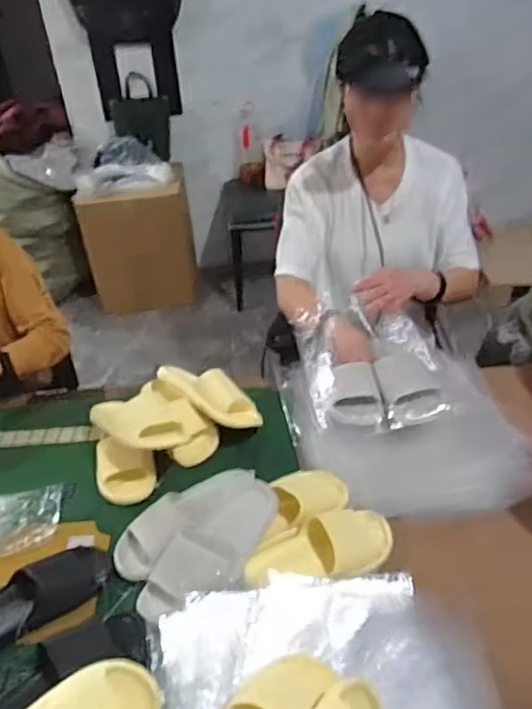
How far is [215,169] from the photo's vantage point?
2.364m

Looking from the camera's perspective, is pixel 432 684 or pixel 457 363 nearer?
pixel 432 684

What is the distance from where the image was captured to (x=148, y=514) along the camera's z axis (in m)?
0.905

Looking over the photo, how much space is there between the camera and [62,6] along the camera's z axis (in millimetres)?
2086

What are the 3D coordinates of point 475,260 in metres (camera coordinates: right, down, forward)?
(0.438, -0.193, 1.307)

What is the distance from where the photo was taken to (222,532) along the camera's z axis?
85.2 cm

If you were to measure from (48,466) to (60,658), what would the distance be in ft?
1.356

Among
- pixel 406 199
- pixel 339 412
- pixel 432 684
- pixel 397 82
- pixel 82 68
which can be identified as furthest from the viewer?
pixel 82 68

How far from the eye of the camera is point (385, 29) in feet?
3.702

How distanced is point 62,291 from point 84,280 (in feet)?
0.354

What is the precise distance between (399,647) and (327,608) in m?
0.099

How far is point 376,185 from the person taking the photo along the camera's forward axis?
1274mm

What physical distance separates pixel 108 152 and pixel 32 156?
0.265 metres

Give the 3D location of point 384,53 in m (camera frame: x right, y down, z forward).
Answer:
(0.210, -0.533, 1.136)

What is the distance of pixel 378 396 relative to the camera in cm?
104.7

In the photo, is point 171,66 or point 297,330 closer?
point 297,330

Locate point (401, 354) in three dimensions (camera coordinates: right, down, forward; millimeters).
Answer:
(244, 3, 1103)

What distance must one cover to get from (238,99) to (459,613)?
193.4 centimetres

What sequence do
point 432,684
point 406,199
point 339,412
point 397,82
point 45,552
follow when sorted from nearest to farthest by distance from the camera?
point 432,684
point 45,552
point 339,412
point 397,82
point 406,199

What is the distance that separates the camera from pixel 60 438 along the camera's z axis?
1111 mm

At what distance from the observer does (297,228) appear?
1.307 meters

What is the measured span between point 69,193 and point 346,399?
157.8 cm

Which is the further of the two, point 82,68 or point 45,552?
point 82,68
